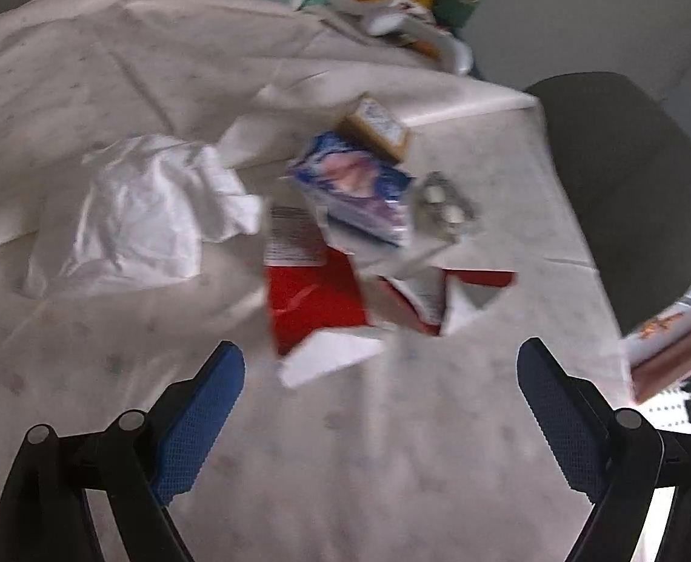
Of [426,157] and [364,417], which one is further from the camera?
[426,157]

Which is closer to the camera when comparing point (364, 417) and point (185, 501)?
point (185, 501)

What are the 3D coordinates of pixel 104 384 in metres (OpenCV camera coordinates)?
(-0.091, 0.041, 0.116)

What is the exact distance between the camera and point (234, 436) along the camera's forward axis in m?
0.126

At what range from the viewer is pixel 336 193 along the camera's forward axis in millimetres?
186

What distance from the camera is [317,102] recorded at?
0.254 metres

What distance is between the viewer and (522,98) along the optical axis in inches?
16.45

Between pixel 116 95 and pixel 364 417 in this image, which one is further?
pixel 116 95

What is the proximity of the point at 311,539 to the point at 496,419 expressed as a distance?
0.105 metres

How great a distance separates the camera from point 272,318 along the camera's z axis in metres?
0.156

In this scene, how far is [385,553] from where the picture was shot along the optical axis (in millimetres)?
115

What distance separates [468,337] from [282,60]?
24.3cm

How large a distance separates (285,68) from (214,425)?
261mm

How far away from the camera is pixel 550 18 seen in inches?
26.32

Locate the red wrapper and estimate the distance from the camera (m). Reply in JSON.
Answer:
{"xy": [319, 303], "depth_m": 0.166}

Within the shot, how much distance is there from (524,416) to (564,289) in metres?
0.120

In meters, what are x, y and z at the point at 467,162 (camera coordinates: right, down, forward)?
(0.103, -0.100, 0.293)

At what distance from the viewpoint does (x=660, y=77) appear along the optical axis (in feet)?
2.288
